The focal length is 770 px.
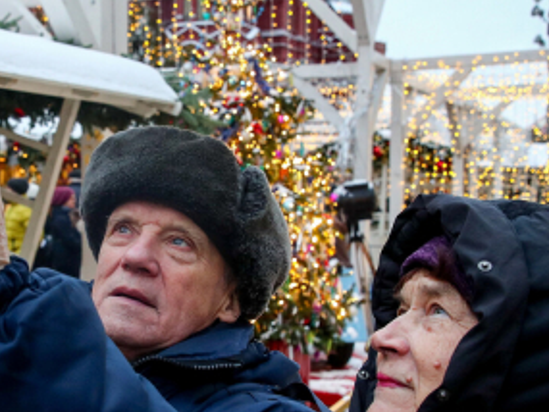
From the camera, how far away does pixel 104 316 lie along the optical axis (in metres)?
1.25

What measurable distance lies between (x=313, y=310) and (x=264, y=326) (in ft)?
1.51

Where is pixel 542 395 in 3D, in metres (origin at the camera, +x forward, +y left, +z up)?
(0.88, -0.31, -0.22)

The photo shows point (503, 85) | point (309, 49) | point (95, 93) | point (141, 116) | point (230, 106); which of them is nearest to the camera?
point (95, 93)

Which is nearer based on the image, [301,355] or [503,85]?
[301,355]

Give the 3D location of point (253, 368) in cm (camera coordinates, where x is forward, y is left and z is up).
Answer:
(127, 4, -27)

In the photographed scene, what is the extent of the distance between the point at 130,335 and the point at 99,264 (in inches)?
7.3

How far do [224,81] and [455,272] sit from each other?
178 inches

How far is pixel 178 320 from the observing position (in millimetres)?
1297

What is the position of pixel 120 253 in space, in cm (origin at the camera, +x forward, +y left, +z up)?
(133, 27, -8)

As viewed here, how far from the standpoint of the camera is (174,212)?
1346 mm

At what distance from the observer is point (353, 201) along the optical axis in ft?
19.3

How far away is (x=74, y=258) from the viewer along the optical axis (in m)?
7.57

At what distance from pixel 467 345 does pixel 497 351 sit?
0.11 feet

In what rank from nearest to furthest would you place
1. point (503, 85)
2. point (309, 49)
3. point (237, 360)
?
point (237, 360), point (503, 85), point (309, 49)

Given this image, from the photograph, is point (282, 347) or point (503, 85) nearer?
point (282, 347)

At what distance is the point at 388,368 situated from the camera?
106 centimetres

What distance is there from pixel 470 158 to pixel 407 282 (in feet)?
41.5

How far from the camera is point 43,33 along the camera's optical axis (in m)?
3.53

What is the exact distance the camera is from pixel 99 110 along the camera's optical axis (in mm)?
3389

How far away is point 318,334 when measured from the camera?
6.05 metres

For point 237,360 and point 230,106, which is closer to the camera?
point 237,360

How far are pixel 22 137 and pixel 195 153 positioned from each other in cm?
241
